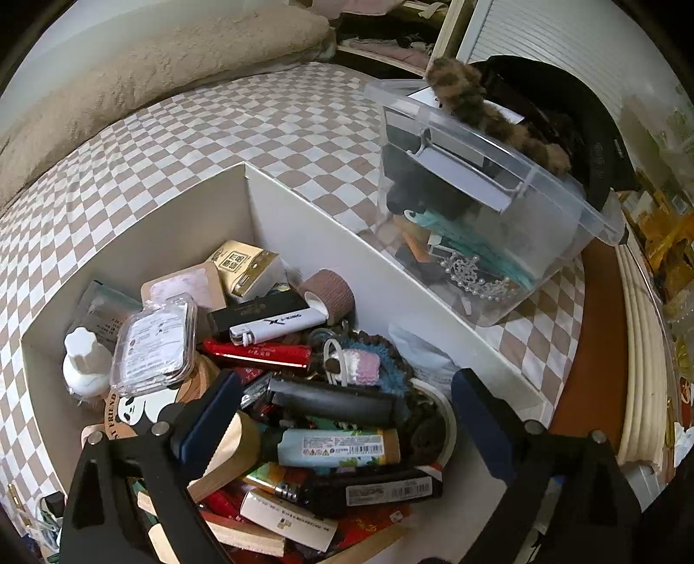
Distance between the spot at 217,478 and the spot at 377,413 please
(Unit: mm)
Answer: 100mm
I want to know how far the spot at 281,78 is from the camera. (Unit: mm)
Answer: 603mm
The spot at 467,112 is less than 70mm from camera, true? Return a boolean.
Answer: False
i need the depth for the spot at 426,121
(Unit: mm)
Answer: 164mm
